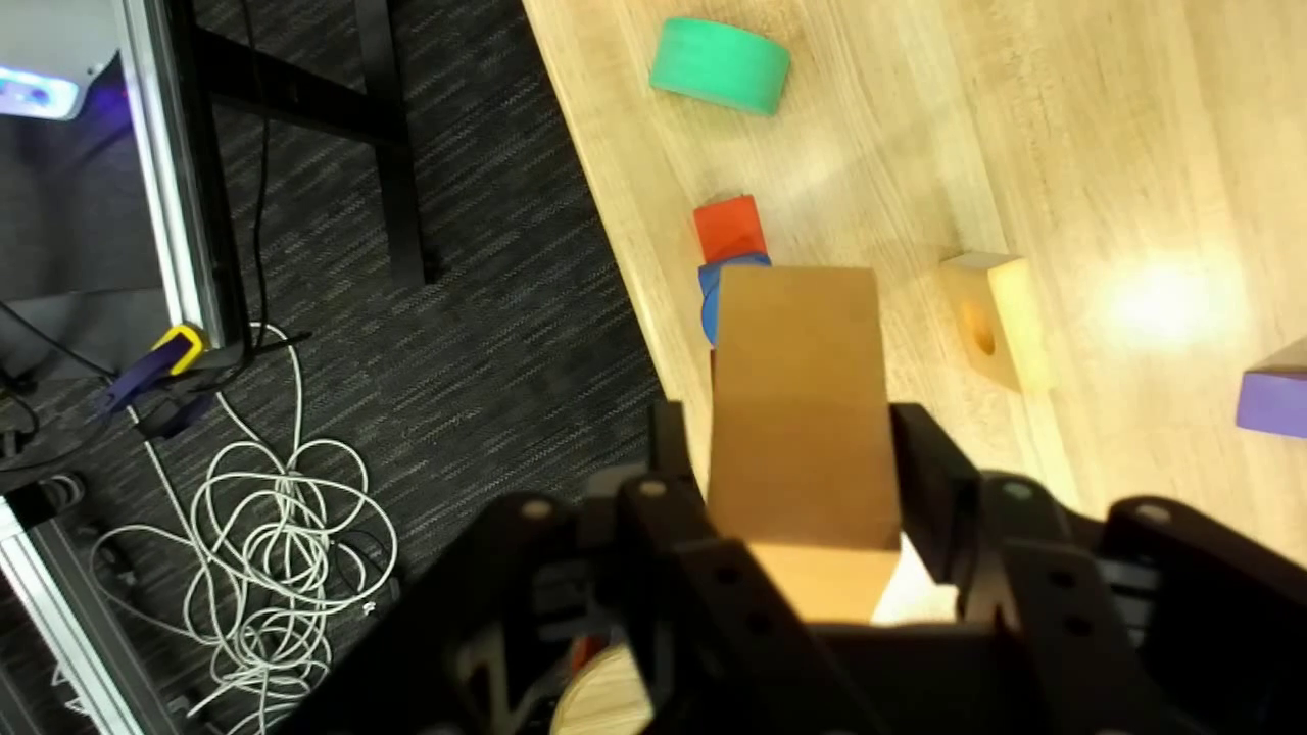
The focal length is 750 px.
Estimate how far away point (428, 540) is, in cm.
154.5
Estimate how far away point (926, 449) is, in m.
0.144
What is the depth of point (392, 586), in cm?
155.1
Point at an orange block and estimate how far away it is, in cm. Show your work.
Pixel: (728, 226)
Endpoints: (700, 238), (760, 223)
Size in the image = √((760 − 700)² + (238 − 223)²) = 62 px
True size ≈ 3.7 cm
Depth = focal length × true size ÷ size in the image = 750 × 3.7 ÷ 62 = 44.8 cm
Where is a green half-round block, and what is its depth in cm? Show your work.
Pixel: (719, 64)
Endpoints: (659, 47), (783, 81)
Size in the image = √((783 − 659)² + (81 − 47)²) = 129 px
True size ≈ 7.6 cm
Depth = focal length × true size ÷ size in the image = 750 × 7.6 ÷ 129 = 44.2 cm
